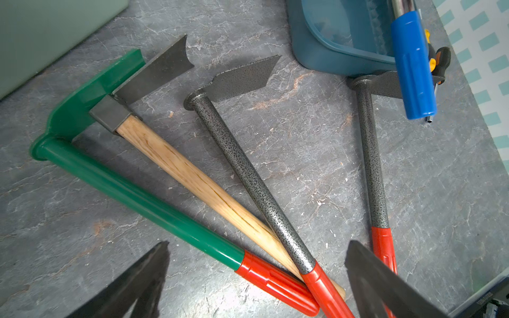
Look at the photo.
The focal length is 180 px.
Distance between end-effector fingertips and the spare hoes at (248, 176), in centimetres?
11
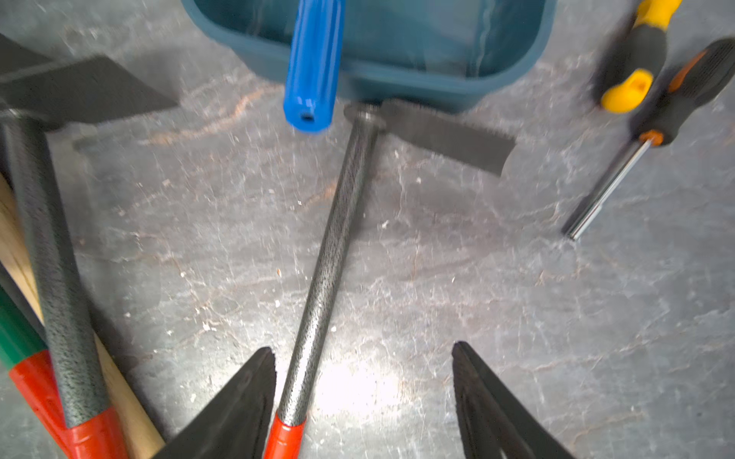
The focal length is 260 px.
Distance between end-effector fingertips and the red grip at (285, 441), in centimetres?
15
